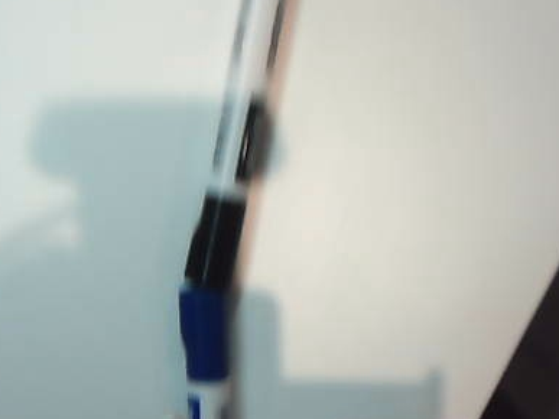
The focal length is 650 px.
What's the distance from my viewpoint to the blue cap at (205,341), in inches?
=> Its depth is about 8.9 inches.
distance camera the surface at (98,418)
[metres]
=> I'd estimate 0.238 metres.
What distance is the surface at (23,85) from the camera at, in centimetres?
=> I'd estimate 22.9 centimetres.
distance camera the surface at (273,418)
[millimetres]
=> That's 240 millimetres.
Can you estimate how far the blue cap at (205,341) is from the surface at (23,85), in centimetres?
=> About 11.2 centimetres, straight-line.
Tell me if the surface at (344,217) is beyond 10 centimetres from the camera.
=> yes
